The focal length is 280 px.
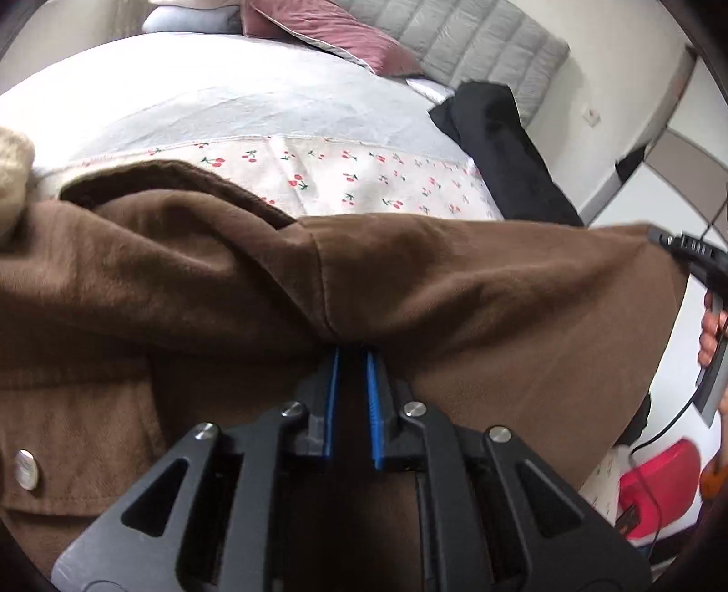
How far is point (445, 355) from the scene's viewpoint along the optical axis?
122mm

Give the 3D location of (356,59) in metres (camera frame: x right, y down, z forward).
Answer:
(0.006, -0.756, 0.680)

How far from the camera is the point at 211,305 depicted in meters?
0.09

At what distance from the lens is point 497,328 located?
0.412 feet

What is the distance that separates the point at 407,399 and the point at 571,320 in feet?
0.42

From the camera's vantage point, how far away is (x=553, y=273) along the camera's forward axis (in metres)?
0.14

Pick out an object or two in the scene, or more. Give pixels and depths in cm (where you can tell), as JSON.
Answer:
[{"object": "bed", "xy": [205, 105]}, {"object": "brown garment", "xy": [410, 283], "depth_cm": 12.1}]

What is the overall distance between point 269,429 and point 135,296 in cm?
6.0

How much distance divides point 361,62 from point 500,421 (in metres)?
0.98

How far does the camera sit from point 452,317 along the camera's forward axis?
12.2cm

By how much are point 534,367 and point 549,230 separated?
10.5cm

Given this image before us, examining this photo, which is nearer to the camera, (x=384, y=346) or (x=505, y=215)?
(x=384, y=346)

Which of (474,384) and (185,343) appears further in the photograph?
(474,384)

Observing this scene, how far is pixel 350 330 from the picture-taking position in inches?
4.23

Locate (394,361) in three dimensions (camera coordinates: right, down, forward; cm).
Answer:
(1.7, 3.0, 12.0)

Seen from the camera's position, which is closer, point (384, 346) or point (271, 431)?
point (271, 431)

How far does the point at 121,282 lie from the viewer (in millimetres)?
68

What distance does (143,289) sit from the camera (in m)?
0.07
